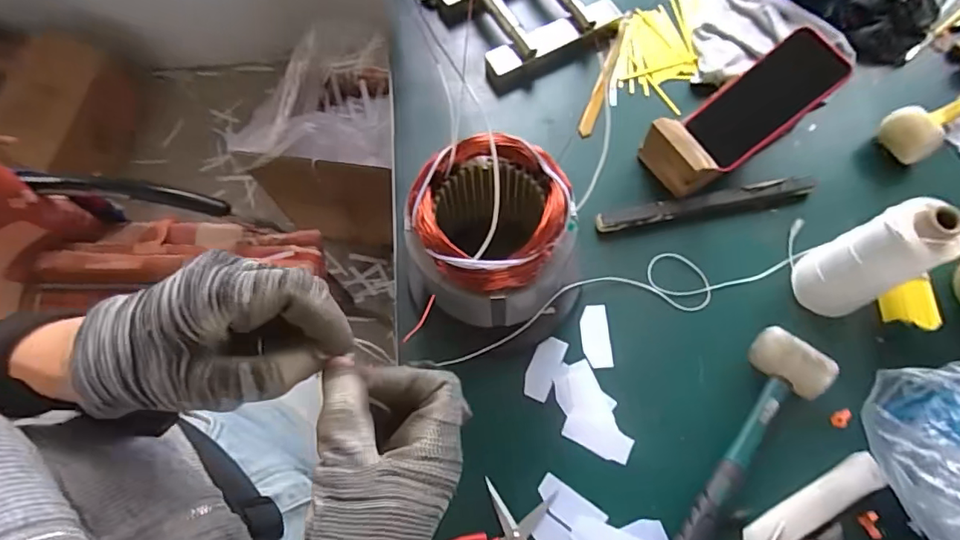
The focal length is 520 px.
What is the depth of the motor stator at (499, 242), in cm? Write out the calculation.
Edges: (489, 132), (489, 328)
Physical size ~ 19.7 cm
Size in the image = 328 - 132 = 196 px
Depth = focal length * physical size / size in the image = 520 * 19.7 / 196 = 52.3 cm
